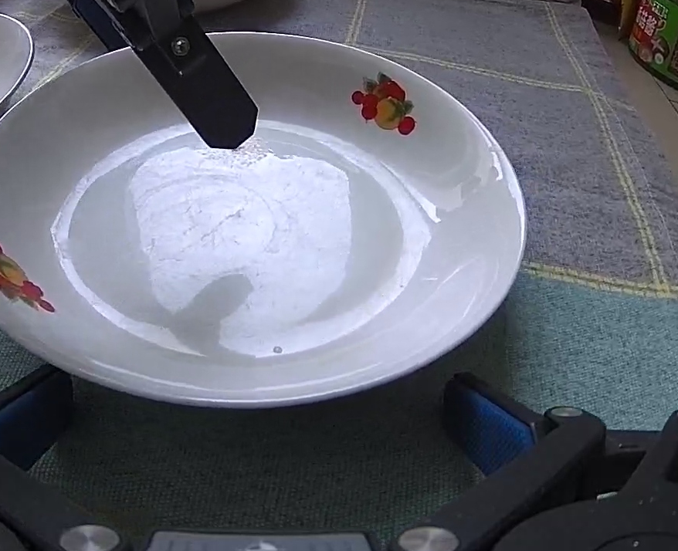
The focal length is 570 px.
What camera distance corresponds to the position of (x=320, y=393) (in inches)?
4.76

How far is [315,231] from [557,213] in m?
0.10

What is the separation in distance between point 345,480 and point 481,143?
12.5cm

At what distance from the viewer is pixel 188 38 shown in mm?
132

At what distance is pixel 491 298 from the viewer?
0.15m

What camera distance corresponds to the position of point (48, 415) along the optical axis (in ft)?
0.38

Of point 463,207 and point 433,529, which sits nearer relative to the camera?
point 433,529

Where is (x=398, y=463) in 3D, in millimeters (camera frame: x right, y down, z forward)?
(16, 50, 147)

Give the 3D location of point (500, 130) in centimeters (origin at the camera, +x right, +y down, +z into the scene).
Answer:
(7.9, -6.9, 26.7)

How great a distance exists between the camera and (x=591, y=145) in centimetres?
27.1

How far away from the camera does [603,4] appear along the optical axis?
41.7cm

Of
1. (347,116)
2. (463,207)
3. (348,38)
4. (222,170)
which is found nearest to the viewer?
(463,207)

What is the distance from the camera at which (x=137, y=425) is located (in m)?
0.14

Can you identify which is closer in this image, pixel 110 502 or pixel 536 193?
pixel 110 502

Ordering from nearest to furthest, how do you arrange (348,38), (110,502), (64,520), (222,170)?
(64,520)
(110,502)
(222,170)
(348,38)

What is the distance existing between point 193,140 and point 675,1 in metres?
0.34

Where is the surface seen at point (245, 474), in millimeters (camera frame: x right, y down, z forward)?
(-23, 51, 140)

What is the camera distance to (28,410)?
106 mm

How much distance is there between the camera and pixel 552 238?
216 mm

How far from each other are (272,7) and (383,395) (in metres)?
0.28

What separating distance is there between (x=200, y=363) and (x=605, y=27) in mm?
440

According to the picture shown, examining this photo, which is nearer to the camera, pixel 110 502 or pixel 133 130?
pixel 110 502

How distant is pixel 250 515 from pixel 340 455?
0.03m
